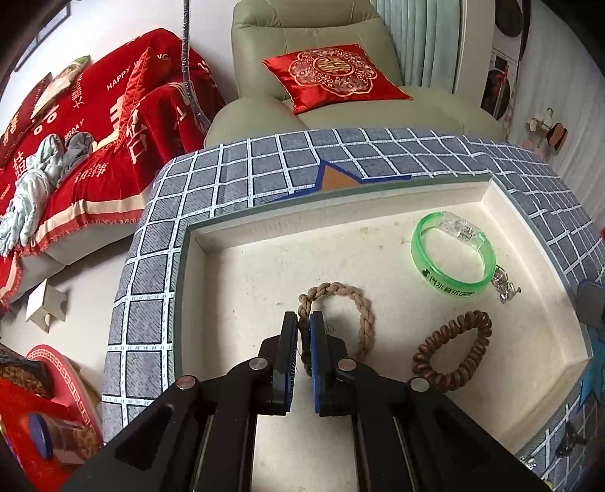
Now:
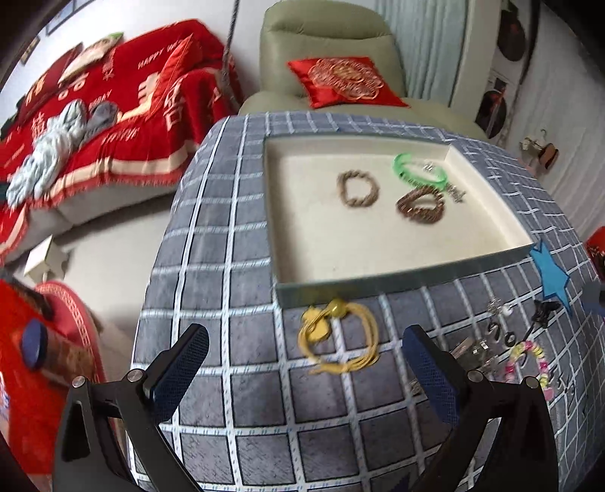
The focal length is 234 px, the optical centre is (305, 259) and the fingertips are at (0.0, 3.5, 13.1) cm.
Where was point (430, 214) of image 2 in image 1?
[468, 362]
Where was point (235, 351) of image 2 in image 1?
out of view
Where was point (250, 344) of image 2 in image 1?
out of view
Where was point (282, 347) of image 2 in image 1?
out of view
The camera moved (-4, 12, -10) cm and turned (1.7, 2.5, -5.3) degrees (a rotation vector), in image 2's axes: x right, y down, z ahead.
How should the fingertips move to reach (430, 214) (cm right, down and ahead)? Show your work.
Match in image 1: (468, 362)
Lens distortion: too large to triangulate
Depth by eye ≈ 20.7 cm
Right of the camera ≈ 12.5 cm
Down from the camera ≈ -4.5 cm
Offset = (right, down, depth) - fingertips = (12.5, -4.5, 20.7) - (0.0, 3.5, 13.1) = (12.5, -8.0, 7.6) cm
If I closed now, would that point be between the fingertips? no
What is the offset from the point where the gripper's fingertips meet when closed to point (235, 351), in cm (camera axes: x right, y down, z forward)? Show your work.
Match in image 1: out of view, so can't triangulate
Depth by eye ≈ 14.5 cm
Right of the camera ≈ -4.8 cm
Down from the camera ≈ 6.3 cm
Offset = (right, down, depth) - fingertips = (-4.8, 6.3, 14.5) - (0.0, 3.5, 13.1) = (-4.8, 2.8, 1.4) cm
If I closed now, would that point be between the fingertips? no
